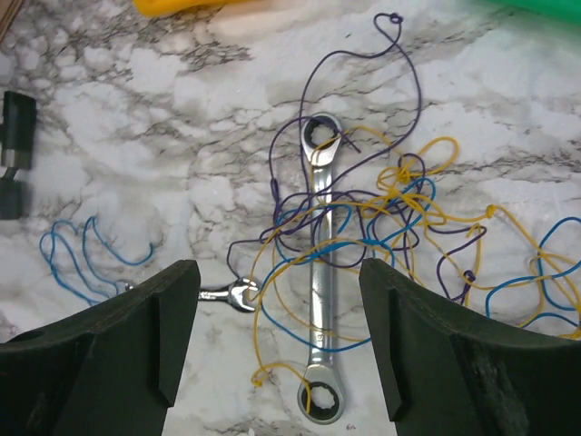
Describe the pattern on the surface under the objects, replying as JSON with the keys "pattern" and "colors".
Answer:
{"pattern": "marble-like veining", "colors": ["white", "gray"]}
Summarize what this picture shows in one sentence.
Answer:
Two dark gripper fingers reach over a marble-patterned surface where purple, yellow and blue strings lie tangled over metal wrenches, with partly visible yellow, green and dark objects near the edges.
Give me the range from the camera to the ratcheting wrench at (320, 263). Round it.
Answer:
27 centimeters
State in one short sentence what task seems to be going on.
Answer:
The gripper seems to be about to pick up or untangle items from a pile of string and wrenches.
